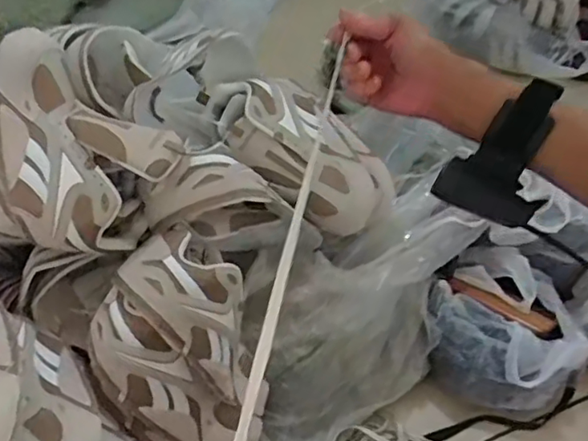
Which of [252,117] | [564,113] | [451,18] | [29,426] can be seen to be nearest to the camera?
[564,113]

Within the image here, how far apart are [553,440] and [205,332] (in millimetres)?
517

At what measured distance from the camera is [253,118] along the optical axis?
761 millimetres

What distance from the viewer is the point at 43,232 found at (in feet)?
2.05

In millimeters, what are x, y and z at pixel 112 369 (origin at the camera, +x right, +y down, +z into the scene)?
(-192, 157, 612)

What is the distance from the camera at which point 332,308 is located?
2.489 ft

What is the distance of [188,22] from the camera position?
4.640 ft

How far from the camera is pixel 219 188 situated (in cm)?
66.5

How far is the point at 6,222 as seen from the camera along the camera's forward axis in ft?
2.08

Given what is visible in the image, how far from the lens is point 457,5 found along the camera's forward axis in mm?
1634

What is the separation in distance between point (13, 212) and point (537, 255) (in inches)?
28.41

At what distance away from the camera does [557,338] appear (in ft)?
2.59

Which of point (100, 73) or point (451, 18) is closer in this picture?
point (100, 73)

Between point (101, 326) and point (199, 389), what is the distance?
5.07 inches

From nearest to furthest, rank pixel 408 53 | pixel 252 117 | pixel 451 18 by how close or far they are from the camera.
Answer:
pixel 408 53
pixel 252 117
pixel 451 18

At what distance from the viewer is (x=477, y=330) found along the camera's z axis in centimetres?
80.7

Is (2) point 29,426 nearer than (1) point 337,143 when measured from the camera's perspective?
Yes

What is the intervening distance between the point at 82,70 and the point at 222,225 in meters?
0.26

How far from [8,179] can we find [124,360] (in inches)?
8.92

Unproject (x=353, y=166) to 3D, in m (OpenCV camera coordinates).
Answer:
(0.082, -0.075, 0.808)

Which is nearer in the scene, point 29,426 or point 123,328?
point 29,426

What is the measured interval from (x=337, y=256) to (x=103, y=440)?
41.8 centimetres

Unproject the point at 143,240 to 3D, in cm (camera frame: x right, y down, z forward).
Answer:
(-18.1, 2.4, 69.7)
